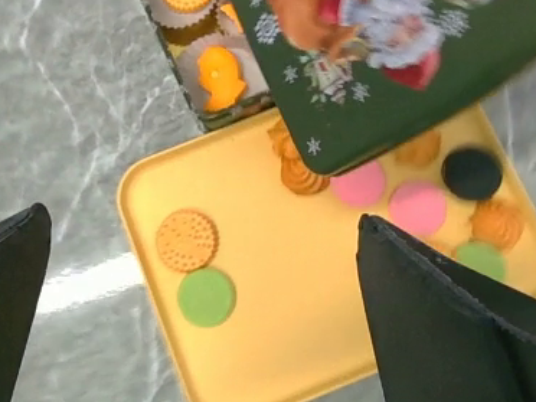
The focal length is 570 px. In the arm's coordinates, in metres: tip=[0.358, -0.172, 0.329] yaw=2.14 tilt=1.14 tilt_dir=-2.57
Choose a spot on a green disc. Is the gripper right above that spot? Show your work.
Green disc: at (205, 291)
Where the gripper would land: (226, 281)
Error right in the picture ~ -0.017 m
Error up in the picture ~ -0.007 m
Picture right, in the arm's axes = (cos(yaw), sin(yaw)) = (cos(2.14), sin(2.14)) = (-0.539, 0.842)
Picture up, in the arm's axes = (-sin(yaw), cos(yaw)) = (-0.842, -0.539)
Move = error right * picture right + error up * picture up = -0.017 * (-0.539, 0.842) + (-0.007) * (-0.842, -0.539) = (0.015, -0.011) m
New position = tip + move = (0.358, -0.172) + (0.015, -0.011) = (0.373, -0.183) m
Length of the move = sqrt(0.015**2 + (-0.011)**2) = 0.019 m
Lined up (within 0.02 m)? 0.019 < 0.02, so yes
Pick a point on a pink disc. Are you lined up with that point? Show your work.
Pink disc: at (359, 189)
Where the gripper would land: (226, 281)
Error right in the picture ~ 0.107 m
Error up in the picture ~ 0.073 m
Picture right, in the arm's axes = (cos(yaw), sin(yaw)) = (cos(2.14), sin(2.14)) = (-0.539, 0.842)
Picture up, in the arm's axes = (-sin(yaw), cos(yaw)) = (-0.842, -0.539)
Move = error right * picture right + error up * picture up = 0.107 * (-0.539, 0.842) + 0.073 * (-0.842, -0.539) = (-0.119, 0.051) m
New position = tip + move = (0.358, -0.172) + (-0.119, 0.051) = (0.239, -0.121) m
Length of the move = sqrt((-0.119)**2 + 0.051**2) = 0.129 m
Lined up (within 0.02 m)? 0.129 >= 0.02, so no
